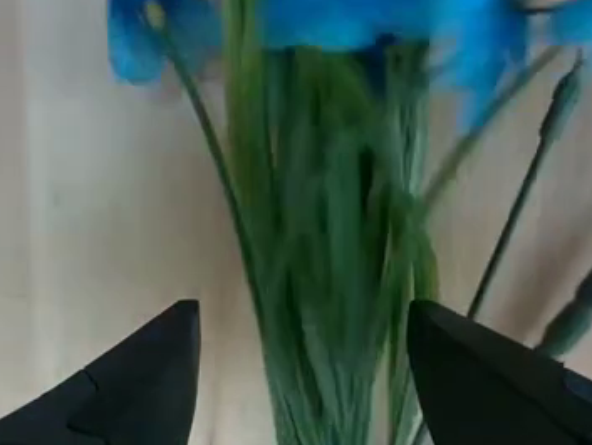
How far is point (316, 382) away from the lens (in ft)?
0.368

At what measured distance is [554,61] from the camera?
12.0cm

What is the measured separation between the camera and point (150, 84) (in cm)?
11.6

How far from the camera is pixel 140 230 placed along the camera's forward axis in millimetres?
119

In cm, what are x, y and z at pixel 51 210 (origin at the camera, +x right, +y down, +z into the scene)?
(-5.5, -0.3, 11.8)

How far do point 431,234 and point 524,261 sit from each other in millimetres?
22

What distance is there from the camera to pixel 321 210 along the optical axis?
0.108 m

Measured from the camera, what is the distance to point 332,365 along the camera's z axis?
11.2 cm

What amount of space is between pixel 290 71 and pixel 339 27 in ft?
0.052

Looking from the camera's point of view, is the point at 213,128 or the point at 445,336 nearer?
the point at 445,336

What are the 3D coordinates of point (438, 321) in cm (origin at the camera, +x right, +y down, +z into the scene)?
(2.4, 1.7, 9.5)

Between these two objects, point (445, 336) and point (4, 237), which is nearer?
point (445, 336)

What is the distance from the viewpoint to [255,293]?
0.113 m

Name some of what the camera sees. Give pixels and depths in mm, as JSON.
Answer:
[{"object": "flowers", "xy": [319, 274], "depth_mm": 110}]

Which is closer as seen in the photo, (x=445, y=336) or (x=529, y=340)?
(x=445, y=336)

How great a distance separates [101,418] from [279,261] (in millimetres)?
56

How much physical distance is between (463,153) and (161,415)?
83 mm

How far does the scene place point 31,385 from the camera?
0.121 meters
